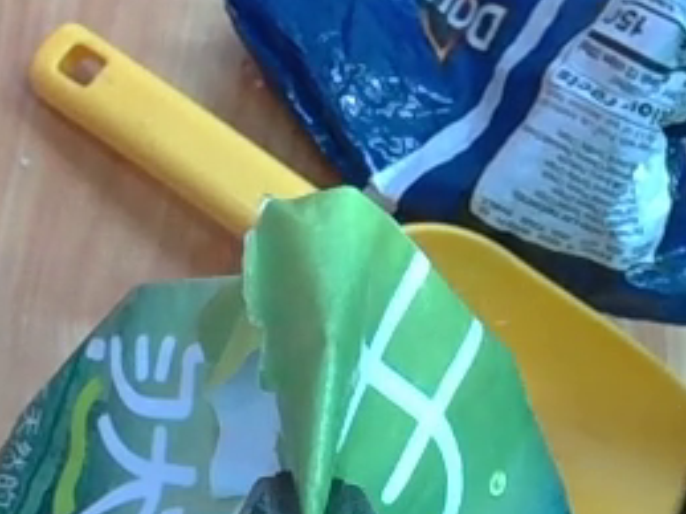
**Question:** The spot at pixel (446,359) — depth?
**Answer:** Close to 6.2 inches.

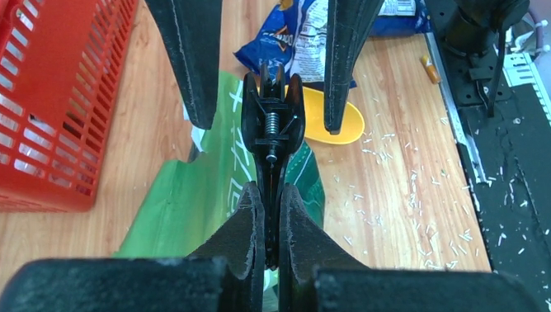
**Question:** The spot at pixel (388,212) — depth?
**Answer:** Close to 16.7 inches.

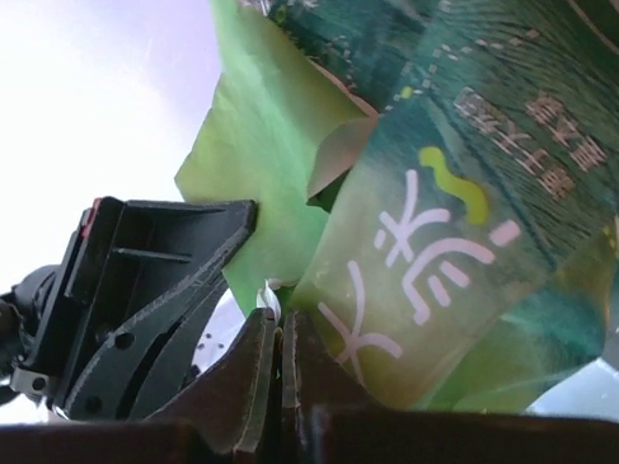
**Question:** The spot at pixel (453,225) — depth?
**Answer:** Close to 5.1 inches.

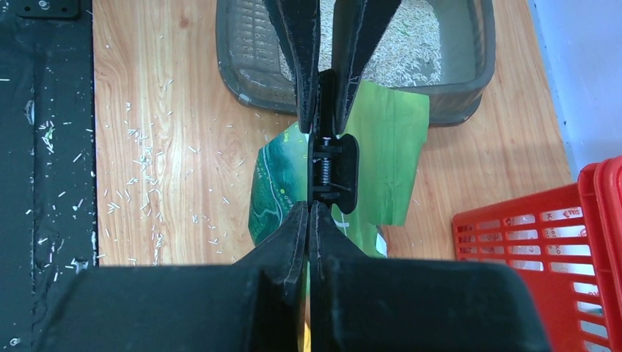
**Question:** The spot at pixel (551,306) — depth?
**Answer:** Close to 11.3 inches.

